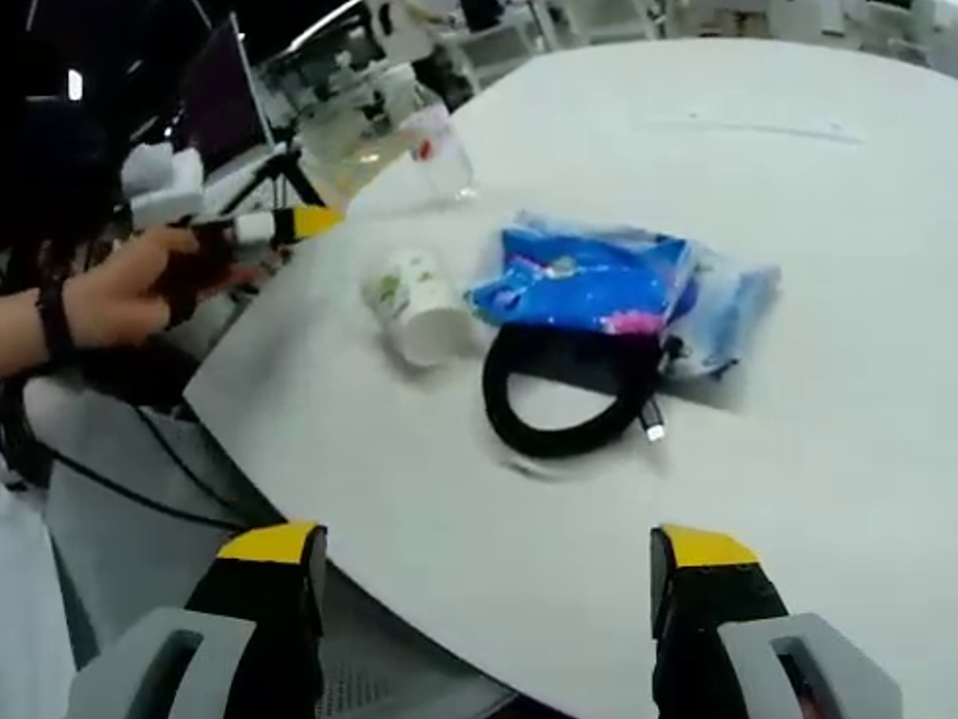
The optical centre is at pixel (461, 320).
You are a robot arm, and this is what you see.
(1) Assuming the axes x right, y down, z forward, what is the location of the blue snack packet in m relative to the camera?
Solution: (0.077, -0.033, 0.251)
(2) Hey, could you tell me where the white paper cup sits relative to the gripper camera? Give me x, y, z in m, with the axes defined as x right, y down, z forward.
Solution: (-0.040, -0.017, 0.279)
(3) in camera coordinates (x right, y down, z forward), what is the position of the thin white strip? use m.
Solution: (0.330, -0.245, 0.375)
